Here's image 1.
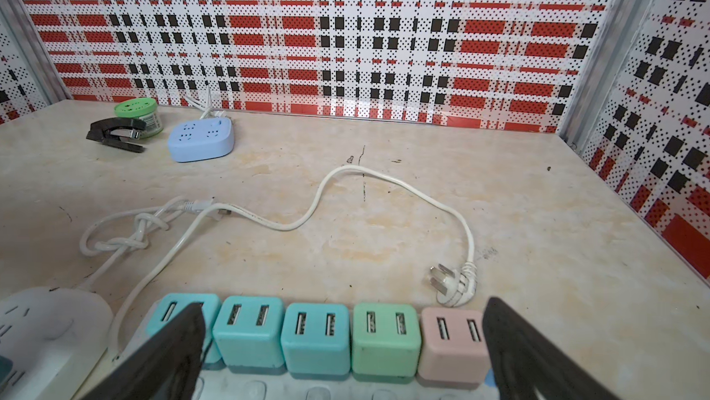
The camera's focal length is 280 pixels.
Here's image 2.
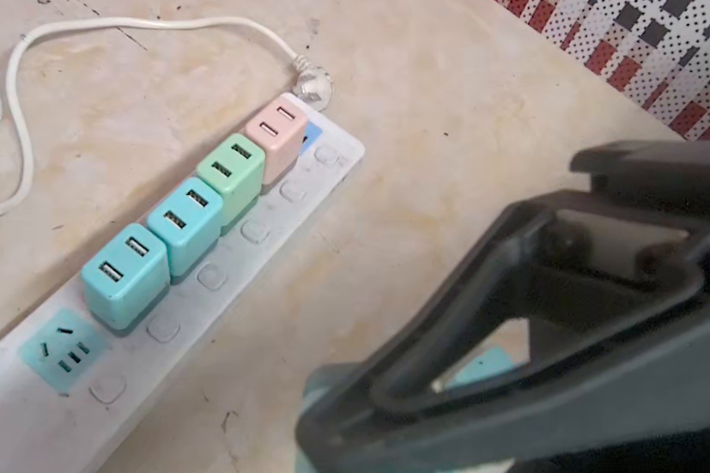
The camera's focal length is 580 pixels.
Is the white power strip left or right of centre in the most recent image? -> left
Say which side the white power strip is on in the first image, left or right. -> left
